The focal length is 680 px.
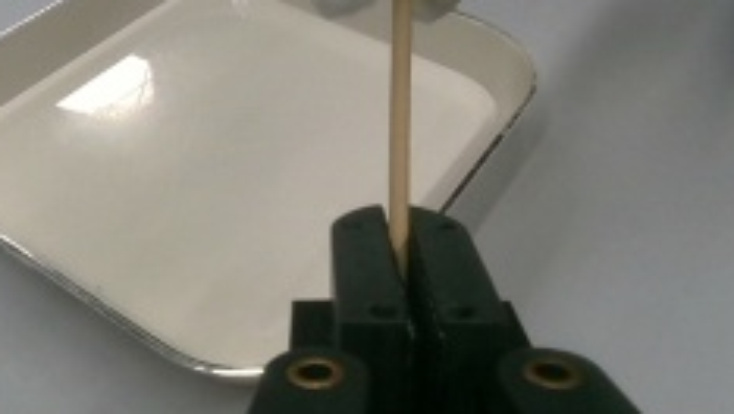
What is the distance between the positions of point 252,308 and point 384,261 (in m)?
0.08

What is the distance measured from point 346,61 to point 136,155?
0.08 m

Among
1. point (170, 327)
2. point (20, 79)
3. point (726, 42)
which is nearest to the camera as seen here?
point (170, 327)

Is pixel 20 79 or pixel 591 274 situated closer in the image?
pixel 591 274

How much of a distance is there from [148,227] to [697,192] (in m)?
0.16

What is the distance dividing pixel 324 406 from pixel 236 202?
132 mm

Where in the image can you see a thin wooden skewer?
(399,117)

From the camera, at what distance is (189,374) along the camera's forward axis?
0.16 metres

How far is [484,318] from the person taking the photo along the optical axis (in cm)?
7.8

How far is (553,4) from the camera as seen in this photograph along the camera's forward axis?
275mm

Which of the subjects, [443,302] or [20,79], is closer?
[443,302]

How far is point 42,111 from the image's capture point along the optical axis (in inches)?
8.35

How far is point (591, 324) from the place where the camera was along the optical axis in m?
0.17

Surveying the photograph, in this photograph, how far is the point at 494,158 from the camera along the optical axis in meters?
0.21

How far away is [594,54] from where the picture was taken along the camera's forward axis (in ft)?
0.83

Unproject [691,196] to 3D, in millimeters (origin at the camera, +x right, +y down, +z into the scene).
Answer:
(95, -3, 207)

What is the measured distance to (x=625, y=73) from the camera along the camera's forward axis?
247 millimetres

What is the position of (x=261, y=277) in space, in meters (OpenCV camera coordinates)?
(-0.027, 0.018, 0.175)
